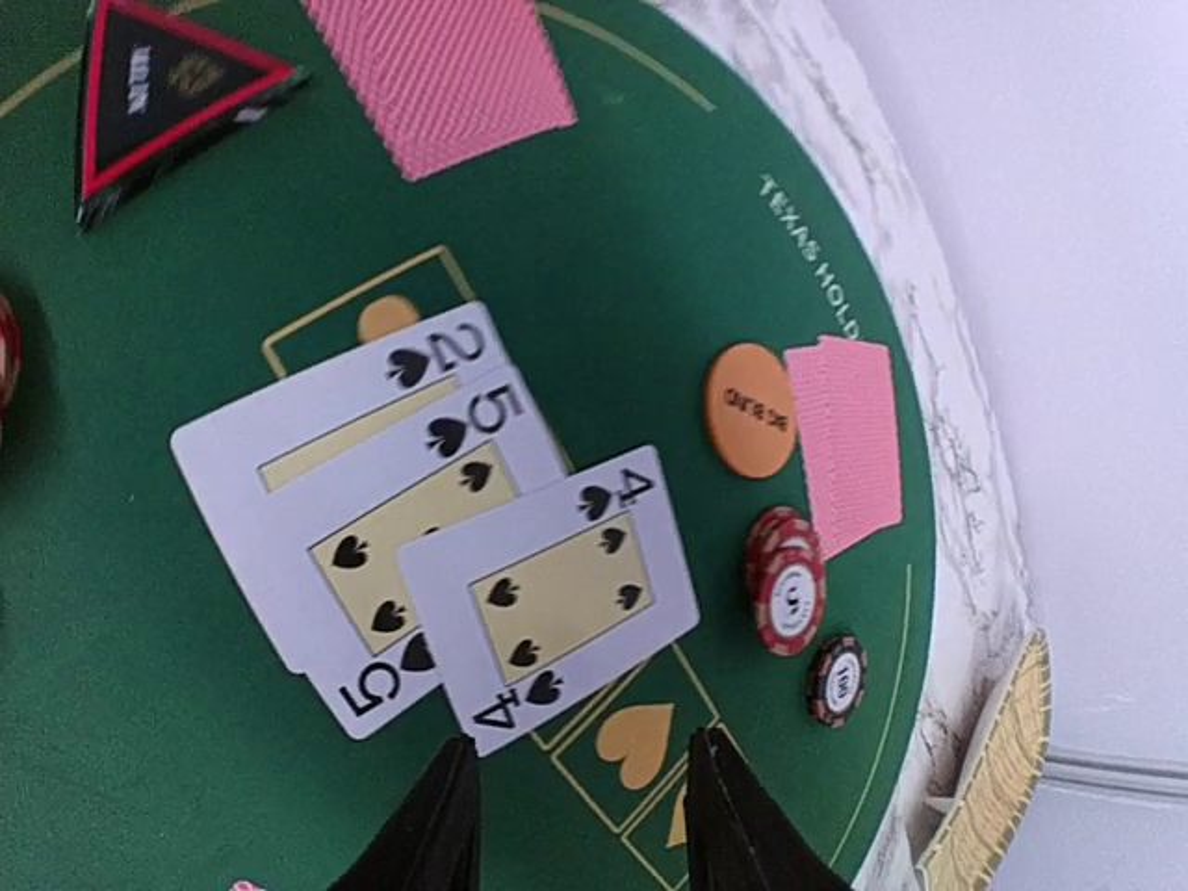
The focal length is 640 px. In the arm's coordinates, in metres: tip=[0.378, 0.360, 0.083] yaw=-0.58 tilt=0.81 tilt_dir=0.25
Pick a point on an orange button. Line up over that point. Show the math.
Orange button: pixel (748, 388)
Going straight down, the gripper lands at: (420, 672)
Error right in the picture ≈ 0.121 m
Error up in the picture ≈ 0.084 m
Picture right, in the arm's axes = (cos(yaw), sin(yaw)) = (cos(-0.58), sin(-0.58)) = (0.836, -0.548)
Picture up, in the arm's axes = (-sin(yaw), cos(yaw)) = (0.548, 0.836)
Move = error right * picture right + error up * picture up = 0.121 * (0.836, -0.548) + 0.084 * (0.548, 0.836) = (0.147, 0.004) m
Goal = tip + move = (0.378, 0.360) + (0.147, 0.004) = (0.525, 0.364) m
Length of the move = sqrt(0.147^2 + 0.004^2) = 0.147 m
Already lined up (within 0.02 m)? 0.147 >= 0.02, so no
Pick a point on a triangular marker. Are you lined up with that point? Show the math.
Triangular marker: pixel (167, 88)
Going straight down, the gripper lands at: (420, 672)
Error right in the picture ≈ -0.075 m
Error up in the picture ≈ 0.138 m
Picture right, in the arm's axes = (cos(yaw), sin(yaw)) = (cos(-0.58), sin(-0.58)) = (0.836, -0.548)
Picture up, in the arm's axes = (-sin(yaw), cos(yaw)) = (0.548, 0.836)
Move = error right * picture right + error up * picture up = -0.075 * (0.836, -0.548) + 0.138 * (0.548, 0.836) = (0.013, 0.156) m
Goal = tip + move = (0.378, 0.360) + (0.013, 0.156) = (0.391, 0.516) m
Length of the move = sqrt(0.013^2 + 0.156^2) = 0.157 m
Lined up (within 0.02 m)? 0.157 >= 0.02, so no
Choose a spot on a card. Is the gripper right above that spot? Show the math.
Card: pixel (546, 594)
Going straight down, the gripper lands at: (420, 672)
Error right in the picture ≈ 0.037 m
Error up in the picture ≈ 0.018 m
Picture right, in the arm's axes = (cos(yaw), sin(yaw)) = (cos(-0.58), sin(-0.58)) = (0.836, -0.548)
Picture up, in the arm's axes = (-sin(yaw), cos(yaw)) = (0.548, 0.836)
Move = error right * picture right + error up * picture up = 0.037 * (0.836, -0.548) + 0.018 * (0.548, 0.836) = (0.041, -0.005) m
Goal = tip + move = (0.378, 0.360) + (0.041, -0.005) = (0.419, 0.355) m
Length of the move = sqrt(0.041^2 + (-0.005)^2) = 0.041 m
Lined up (within 0.02 m)? 0.041 >= 0.02, so no
